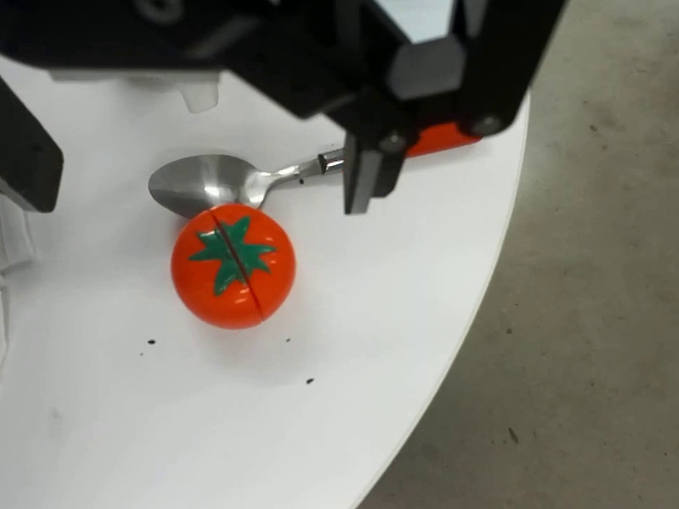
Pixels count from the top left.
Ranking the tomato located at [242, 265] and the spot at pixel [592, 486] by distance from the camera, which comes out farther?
spot at pixel [592, 486]

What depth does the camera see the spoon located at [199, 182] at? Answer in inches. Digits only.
10.2

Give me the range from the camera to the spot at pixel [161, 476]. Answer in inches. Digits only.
9.3

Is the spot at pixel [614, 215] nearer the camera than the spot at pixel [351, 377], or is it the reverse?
spot at pixel [351, 377]

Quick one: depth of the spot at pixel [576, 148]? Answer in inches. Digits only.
49.5

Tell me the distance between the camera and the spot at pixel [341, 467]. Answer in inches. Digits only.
9.8

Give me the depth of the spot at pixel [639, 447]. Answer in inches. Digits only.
42.4

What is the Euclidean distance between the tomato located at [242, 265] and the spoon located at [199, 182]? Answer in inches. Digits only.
2.5

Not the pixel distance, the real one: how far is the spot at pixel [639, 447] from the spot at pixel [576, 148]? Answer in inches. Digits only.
25.9

